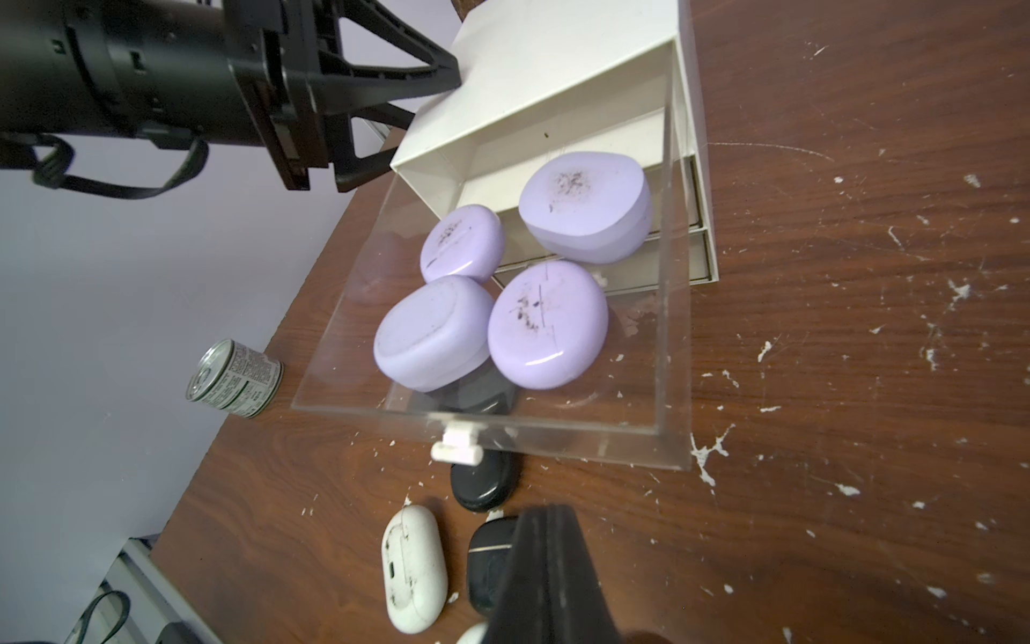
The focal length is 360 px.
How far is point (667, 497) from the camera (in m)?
0.198
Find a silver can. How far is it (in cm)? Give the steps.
Pixel: (234, 383)
Edges: (198, 364), (272, 397)
Size in pixels = √((272 - 198)² + (397 - 364)²) = 81 px
Actual size ≈ 10.0 cm
Depth = focal length · actual size / size in pixels = 360 · 10.0 / 81 = 44.4 cm
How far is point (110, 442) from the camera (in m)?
0.447
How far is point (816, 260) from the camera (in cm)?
22.2
